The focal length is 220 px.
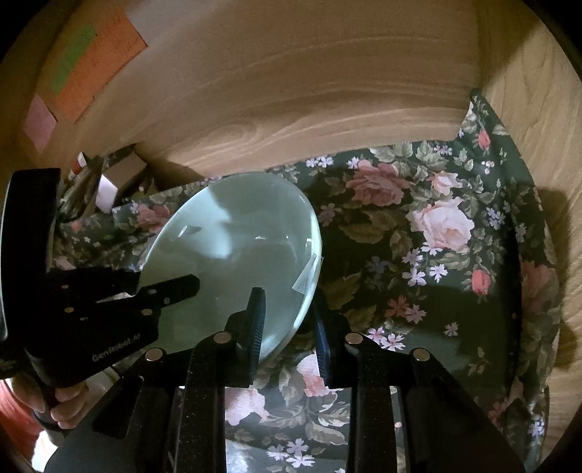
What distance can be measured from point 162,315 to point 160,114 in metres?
0.226

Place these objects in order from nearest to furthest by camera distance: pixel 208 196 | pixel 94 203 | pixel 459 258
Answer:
pixel 459 258
pixel 208 196
pixel 94 203

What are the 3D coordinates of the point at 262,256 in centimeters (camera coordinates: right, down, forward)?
(-1.7, 1.2, 17.3)

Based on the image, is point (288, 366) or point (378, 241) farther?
point (378, 241)

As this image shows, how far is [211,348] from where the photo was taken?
2.80 inches

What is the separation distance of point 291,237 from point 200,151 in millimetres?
188

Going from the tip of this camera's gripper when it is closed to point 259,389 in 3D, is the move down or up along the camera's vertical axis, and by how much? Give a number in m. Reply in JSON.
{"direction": "down", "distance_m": 0.064}

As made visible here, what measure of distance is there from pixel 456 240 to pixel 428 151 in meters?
0.113

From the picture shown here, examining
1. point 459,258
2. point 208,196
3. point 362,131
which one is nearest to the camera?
point 459,258

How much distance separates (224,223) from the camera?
17.9 cm

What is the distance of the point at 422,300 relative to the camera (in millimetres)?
123

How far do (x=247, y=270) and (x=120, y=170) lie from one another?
0.761 feet

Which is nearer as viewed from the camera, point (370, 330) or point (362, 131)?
point (370, 330)

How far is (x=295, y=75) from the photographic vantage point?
169mm

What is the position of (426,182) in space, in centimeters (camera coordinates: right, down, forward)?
(13.3, -5.6, 17.6)

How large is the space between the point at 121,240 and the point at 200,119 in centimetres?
21.4

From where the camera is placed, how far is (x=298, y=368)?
0.424ft

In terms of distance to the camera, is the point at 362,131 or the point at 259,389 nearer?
the point at 259,389

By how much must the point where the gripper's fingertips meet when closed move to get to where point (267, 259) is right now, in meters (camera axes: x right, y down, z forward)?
(-0.015, -0.023, 0.041)

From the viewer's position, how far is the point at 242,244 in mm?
182

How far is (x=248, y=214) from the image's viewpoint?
0.172 m

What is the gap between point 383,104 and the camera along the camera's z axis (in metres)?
0.178

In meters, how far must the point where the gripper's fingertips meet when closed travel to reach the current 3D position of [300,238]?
0.043

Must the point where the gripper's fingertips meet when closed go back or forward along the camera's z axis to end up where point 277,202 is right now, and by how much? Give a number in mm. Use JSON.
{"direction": "forward", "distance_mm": 23}

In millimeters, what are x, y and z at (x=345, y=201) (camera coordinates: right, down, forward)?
(54, -36, 197)

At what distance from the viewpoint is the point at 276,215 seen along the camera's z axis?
16.0cm

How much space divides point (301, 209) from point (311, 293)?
5.4 cm
